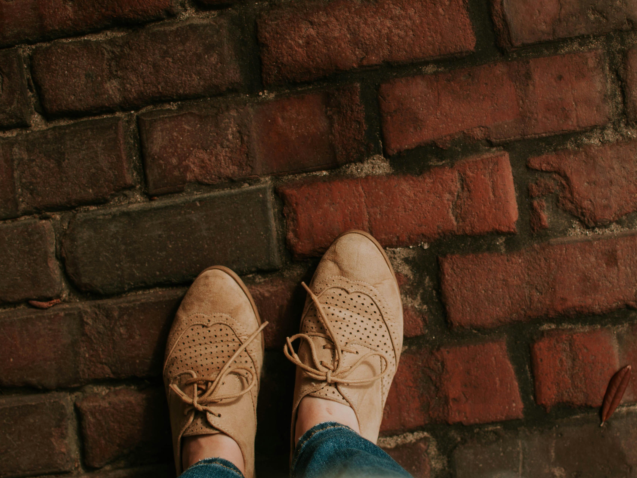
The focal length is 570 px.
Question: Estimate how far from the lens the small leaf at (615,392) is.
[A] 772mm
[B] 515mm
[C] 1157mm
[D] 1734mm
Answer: [B]

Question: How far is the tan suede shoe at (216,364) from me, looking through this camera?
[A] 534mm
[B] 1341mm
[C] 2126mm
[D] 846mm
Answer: [A]

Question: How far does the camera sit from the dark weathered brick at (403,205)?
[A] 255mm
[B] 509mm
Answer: [B]

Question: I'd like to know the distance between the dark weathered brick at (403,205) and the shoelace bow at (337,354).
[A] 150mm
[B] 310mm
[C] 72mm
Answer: [A]

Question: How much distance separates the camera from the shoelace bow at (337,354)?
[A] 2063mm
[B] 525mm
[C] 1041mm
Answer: [B]

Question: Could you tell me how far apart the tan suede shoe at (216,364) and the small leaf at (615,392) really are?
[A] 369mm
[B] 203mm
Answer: [A]

